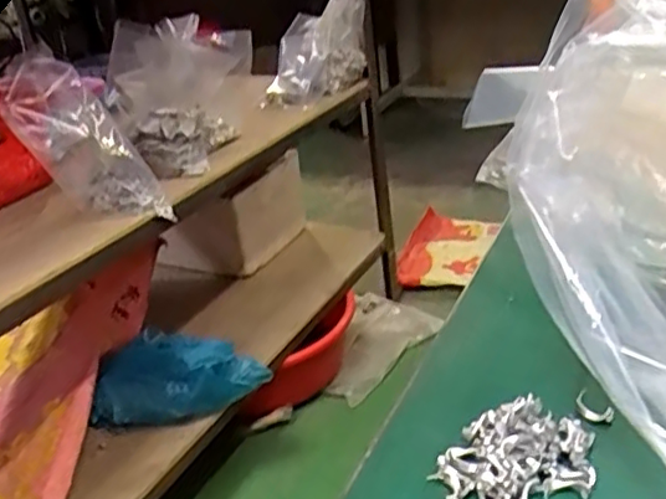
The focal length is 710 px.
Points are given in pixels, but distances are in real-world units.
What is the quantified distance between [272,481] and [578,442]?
1.067 meters

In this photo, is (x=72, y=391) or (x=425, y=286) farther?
(x=425, y=286)

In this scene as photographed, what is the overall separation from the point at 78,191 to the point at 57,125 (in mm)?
98

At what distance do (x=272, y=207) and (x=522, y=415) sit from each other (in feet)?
4.475

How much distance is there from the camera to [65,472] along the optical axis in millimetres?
1043

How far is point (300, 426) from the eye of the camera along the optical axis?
1418 millimetres

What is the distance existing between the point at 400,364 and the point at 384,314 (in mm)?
210

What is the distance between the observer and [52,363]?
1.231m

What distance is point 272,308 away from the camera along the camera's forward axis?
5.199ft

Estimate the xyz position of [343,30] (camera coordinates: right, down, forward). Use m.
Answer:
(0.022, -0.452, 1.463)

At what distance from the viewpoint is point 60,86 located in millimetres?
1006

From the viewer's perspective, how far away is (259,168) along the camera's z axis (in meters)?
1.609

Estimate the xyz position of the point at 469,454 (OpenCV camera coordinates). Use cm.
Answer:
(6.3, 9.5, 32.9)

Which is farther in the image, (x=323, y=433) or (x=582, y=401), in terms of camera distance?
(x=323, y=433)

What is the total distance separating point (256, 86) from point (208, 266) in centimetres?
42.8

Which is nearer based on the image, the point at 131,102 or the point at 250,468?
the point at 131,102

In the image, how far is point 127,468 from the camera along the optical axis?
1088 millimetres

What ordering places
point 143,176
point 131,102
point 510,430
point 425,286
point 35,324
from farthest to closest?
point 425,286 → point 35,324 → point 131,102 → point 143,176 → point 510,430

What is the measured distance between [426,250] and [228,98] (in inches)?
30.80

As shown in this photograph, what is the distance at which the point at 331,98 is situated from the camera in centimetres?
142.5

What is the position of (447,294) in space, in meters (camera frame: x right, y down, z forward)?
(0.286, 0.113, 1.765)

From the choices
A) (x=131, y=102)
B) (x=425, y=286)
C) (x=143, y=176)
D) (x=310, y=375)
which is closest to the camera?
(x=143, y=176)

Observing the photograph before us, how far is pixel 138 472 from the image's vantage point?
108.2cm
